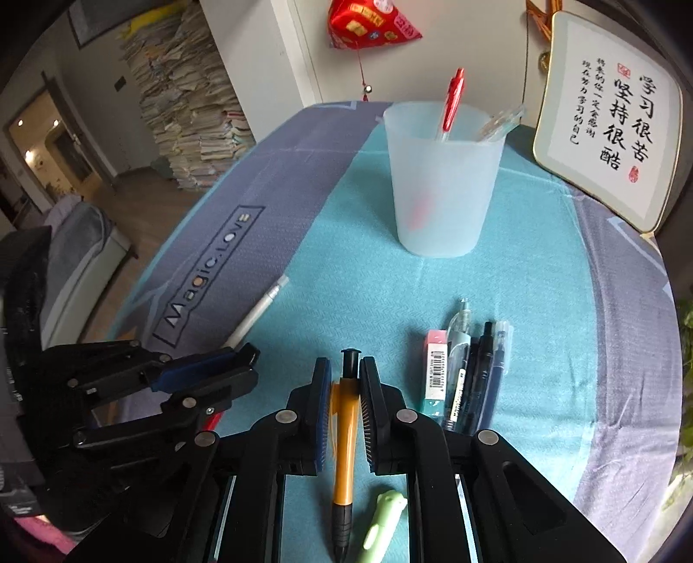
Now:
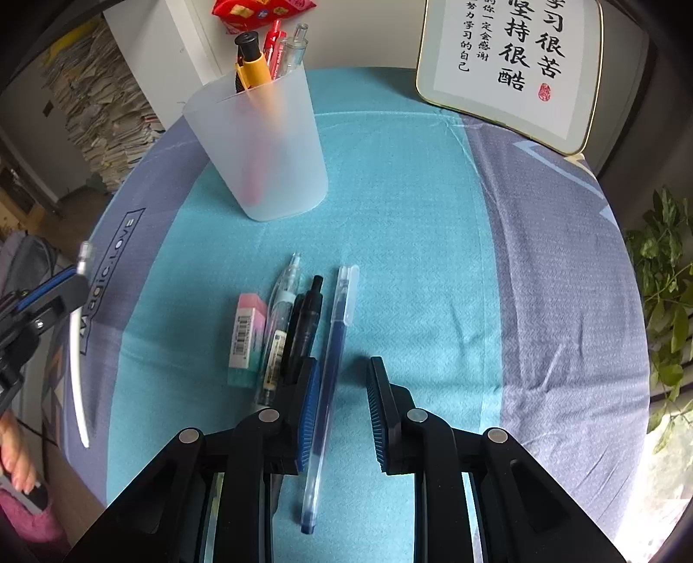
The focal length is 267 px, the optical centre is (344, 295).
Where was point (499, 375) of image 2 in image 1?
[593, 413]
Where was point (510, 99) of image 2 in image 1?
[608, 177]
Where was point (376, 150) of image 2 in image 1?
[509, 209]
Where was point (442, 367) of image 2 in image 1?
[561, 403]
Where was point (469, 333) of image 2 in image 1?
[578, 380]
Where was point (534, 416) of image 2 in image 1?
[610, 446]
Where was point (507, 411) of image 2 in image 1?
[595, 440]
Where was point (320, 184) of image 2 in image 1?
[477, 235]
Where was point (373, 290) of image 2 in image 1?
[519, 337]
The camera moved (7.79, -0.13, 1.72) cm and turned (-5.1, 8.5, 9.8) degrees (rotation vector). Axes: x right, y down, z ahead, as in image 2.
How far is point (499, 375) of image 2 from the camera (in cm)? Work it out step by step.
Same point in image 1: (593, 413)
Lens distortion: too large to triangulate
Depth by eye ~ 11.5 cm
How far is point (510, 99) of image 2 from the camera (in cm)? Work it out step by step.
Same point in image 1: (608, 177)
Lens distortion: too large to triangulate
Depth by eye ~ 17.3 cm
